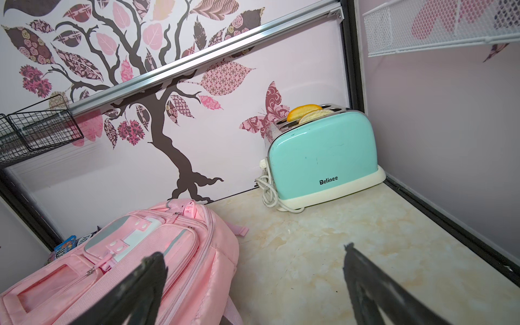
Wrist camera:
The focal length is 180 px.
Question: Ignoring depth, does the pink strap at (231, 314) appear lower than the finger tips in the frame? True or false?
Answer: True

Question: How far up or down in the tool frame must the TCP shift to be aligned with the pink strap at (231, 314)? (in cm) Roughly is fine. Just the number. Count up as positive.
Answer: -21

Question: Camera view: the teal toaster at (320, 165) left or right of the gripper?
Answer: right

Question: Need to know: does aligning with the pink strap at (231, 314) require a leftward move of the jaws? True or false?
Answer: True

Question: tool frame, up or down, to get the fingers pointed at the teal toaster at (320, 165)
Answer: down

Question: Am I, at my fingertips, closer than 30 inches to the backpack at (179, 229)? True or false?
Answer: True

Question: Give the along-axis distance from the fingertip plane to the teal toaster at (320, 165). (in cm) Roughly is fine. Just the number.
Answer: 32

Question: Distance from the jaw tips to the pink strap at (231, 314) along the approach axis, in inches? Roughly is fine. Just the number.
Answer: 3

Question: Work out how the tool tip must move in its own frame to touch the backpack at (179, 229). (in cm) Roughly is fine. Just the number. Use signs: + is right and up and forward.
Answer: -16, -21, 22

